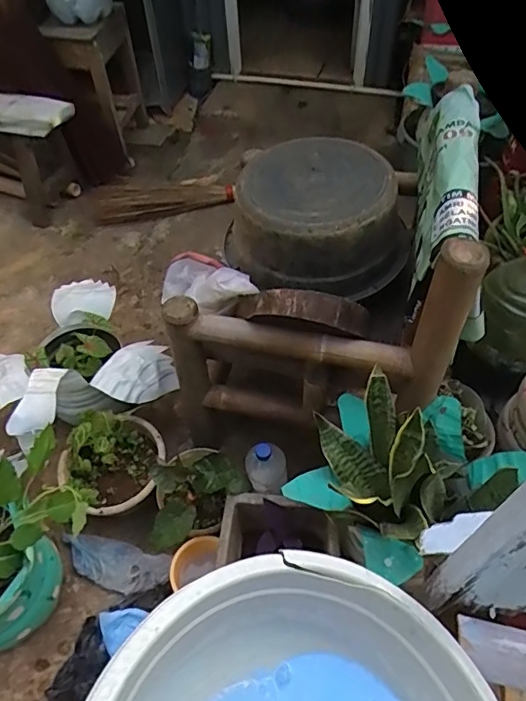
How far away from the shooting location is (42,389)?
1131mm

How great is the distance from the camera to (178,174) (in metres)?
2.190

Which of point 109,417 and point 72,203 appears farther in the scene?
point 72,203

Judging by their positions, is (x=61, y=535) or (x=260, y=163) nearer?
(x=260, y=163)

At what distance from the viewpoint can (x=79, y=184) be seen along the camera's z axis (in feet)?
6.666

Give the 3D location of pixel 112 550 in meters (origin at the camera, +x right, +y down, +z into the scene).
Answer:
(-0.353, 0.471, 1.198)

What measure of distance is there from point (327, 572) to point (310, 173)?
2.749 ft

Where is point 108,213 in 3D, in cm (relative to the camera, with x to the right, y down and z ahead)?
(-60.4, -53.6, 198.2)

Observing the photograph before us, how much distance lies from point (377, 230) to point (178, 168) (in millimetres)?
1424

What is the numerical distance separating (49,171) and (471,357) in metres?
1.692

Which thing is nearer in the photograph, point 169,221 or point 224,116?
point 169,221

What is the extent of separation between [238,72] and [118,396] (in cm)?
189.2

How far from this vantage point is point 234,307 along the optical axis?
1067 millimetres

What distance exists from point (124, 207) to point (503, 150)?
1388mm

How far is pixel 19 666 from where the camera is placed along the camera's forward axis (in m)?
1.082

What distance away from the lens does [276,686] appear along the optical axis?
44.0 centimetres

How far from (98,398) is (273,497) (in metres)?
0.552

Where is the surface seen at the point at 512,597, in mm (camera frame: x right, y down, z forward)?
(193, 191, 395)

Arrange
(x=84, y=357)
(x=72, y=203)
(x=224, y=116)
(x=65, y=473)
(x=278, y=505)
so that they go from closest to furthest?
(x=278, y=505)
(x=65, y=473)
(x=84, y=357)
(x=72, y=203)
(x=224, y=116)

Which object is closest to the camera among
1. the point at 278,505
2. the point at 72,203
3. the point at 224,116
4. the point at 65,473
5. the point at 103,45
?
the point at 278,505

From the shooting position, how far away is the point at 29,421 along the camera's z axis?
1.119m

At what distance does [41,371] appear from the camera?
1169mm

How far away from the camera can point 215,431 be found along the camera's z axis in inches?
54.20
